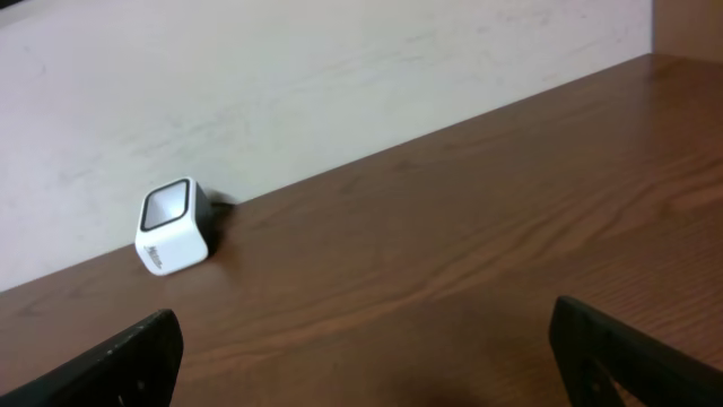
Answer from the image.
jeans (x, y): Not in the image.
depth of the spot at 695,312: 23 centimetres.
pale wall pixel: 340,91
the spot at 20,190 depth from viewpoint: 58 centimetres.
